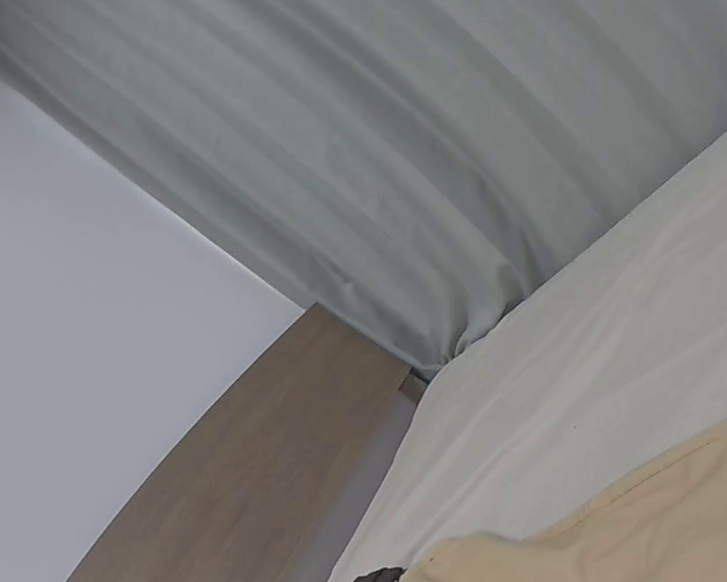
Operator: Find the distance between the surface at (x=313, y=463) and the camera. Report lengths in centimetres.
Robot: Maybe 118.6 centimetres.
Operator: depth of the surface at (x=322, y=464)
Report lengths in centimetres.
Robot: The depth is 119.1 centimetres.
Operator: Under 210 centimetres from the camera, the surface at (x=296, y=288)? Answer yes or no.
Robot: yes
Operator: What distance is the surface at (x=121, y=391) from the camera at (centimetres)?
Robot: It's 120.1 centimetres away.
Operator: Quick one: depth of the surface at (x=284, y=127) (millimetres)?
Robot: Depth: 1342 millimetres.
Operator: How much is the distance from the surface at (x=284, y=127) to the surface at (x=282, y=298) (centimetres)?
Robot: Roughly 57.4 centimetres in a straight line.
